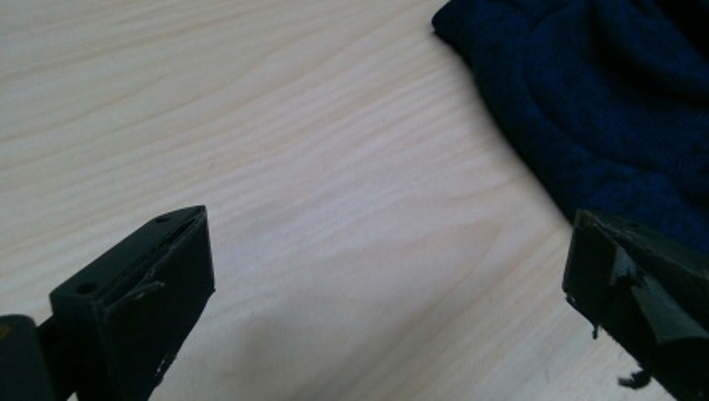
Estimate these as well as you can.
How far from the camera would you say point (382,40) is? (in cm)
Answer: ~19.5 cm.
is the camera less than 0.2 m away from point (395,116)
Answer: Yep.
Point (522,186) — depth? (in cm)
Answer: ~15.6 cm.
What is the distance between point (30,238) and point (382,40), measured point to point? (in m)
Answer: ~0.176 m.
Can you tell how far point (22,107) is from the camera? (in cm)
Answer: ~15.4 cm.
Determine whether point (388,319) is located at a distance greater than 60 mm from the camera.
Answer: Yep.
